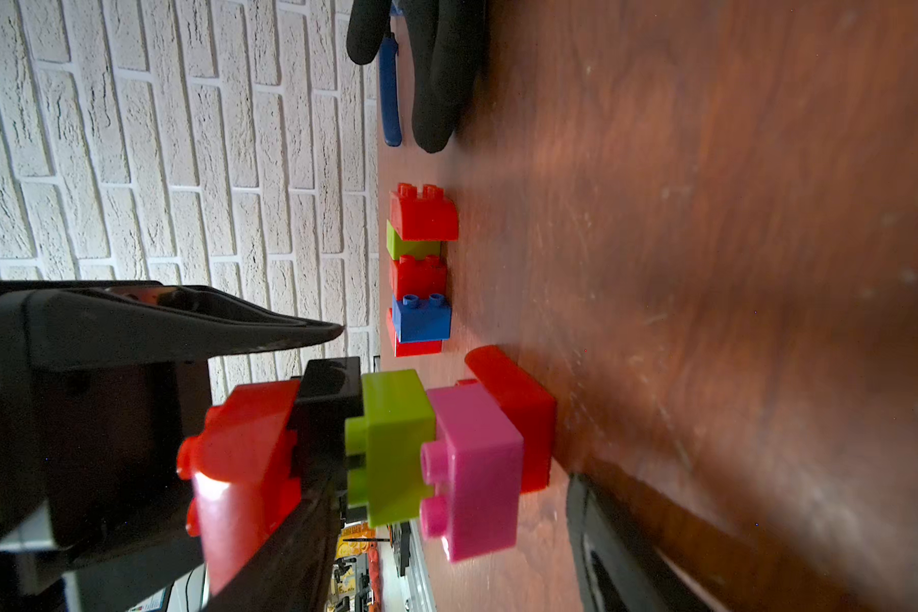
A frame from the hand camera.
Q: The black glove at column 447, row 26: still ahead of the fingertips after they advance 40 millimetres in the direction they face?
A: yes
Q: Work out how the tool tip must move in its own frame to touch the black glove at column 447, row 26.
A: You'd move 0.5 centimetres to the left, 11.7 centimetres up and 10.2 centimetres forward.
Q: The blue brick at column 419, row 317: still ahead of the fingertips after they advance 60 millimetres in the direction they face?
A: yes
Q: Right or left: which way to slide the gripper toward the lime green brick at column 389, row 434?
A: Hmm, left.
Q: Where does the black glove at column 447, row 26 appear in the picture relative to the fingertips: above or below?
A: The black glove at column 447, row 26 appears above the fingertips in the picture.
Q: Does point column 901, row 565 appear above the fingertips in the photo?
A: No.
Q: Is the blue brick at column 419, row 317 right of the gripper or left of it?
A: That's left.
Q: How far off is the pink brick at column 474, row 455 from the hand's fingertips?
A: I estimate 2.0 centimetres.
